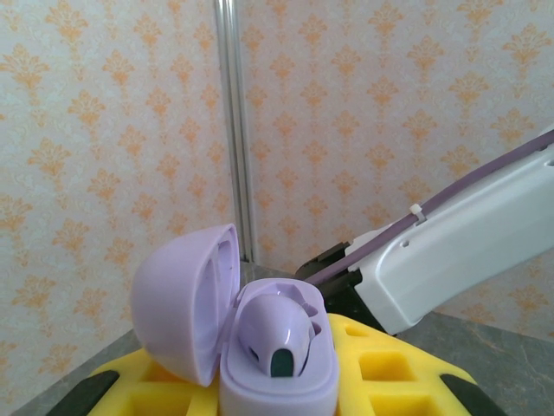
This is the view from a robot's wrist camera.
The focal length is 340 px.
[request] After an up-down flip of the picture, where would the lilac earbud at x=275, y=328 sit relative to the lid: left or right?
[reply] Right
[request] If the lilac earbud at x=275, y=328 were shoved straight away from the lid, which way would it slide in the camera's view, right or left?
[reply] Right
